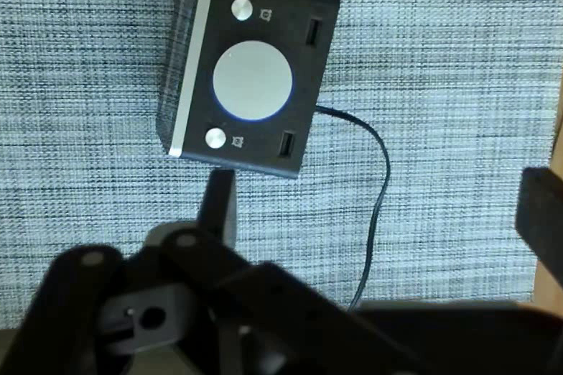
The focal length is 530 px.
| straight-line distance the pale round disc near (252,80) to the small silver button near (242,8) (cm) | 3.5 |
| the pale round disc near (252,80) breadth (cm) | 4.0 |
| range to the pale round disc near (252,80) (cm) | 26.2 |
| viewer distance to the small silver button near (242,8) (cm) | 25.6 |
